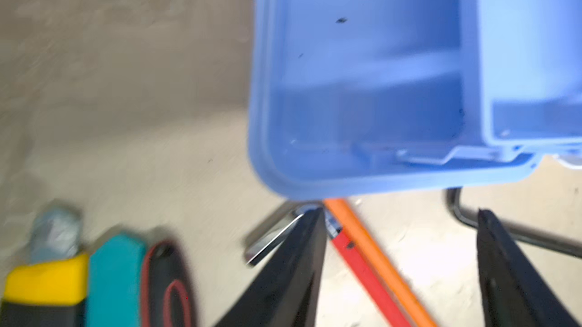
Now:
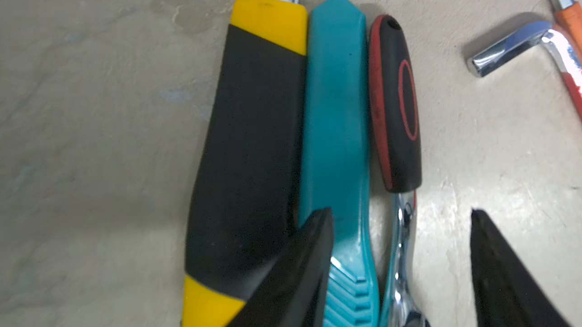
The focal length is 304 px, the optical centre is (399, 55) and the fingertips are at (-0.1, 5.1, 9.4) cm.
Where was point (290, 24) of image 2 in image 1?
[64, 280]
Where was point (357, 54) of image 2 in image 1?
[132, 286]
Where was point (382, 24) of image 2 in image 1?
[153, 256]
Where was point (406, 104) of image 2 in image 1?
[175, 321]
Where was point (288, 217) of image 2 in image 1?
out of view
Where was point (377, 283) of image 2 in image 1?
out of view
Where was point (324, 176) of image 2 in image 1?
out of view
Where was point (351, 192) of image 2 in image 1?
out of view
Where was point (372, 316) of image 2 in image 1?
out of view
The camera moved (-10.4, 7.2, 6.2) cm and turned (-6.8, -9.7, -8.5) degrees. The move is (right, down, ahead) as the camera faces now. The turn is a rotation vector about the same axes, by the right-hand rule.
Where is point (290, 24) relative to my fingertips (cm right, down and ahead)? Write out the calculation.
Same point in image 1: (64, 280)
Lens distortion: small, but non-square pixels can throw off triangulation
Depth by eye ~ 12.1 cm
Right of the camera = (x - centre x) * depth / focal length = (290 - 399) * 12.1 / 304 = -4.3 cm
Down from the camera = (y - centre y) * depth / focal length = (24 - 55) * 12.1 / 304 = -1.2 cm
From the fingertips = (right, down, depth) - fingertips = (-4.3, -1.2, 12.1) - (-0.1, 5.1, 9.4) = (-4.2, -6.3, 2.7) cm
Between the fingers? no
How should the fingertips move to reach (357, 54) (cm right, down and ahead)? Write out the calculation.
Same point in image 1: (132, 286)
Lens distortion: small
With the camera's turn undone = (132, 286) rotated by (6.8, 9.7, 8.5) degrees = (203, 181)
Parallax in x = 203 - 357 = -154 px
Pixels from centre = 203 - 399 = -196 px
Depth = (focal length * move right - pixels from centre * move ahead) / parallax = (304 * (-10.4) - (-196) * 6.2) / (-154) = (-3161.6 - (-1215.2)) / (-154) = -1946.4 / (-154) = 12.6 cm
Right of the camera = (x - centre x) * depth / focal length = (357 - 399) * 12.6 / 304 = -1.7 cm
Down from the camera = (y - centre y) * depth / focal length = (54 - 55) * 12.6 / 304 = 0.0 cm
From the fingertips = (right, down, depth) - fingertips = (-1.7, 0.0, 12.6) - (-0.1, 5.1, 9.4) = (-1.6, -5.1, 3.2) cm
Between the fingers? no
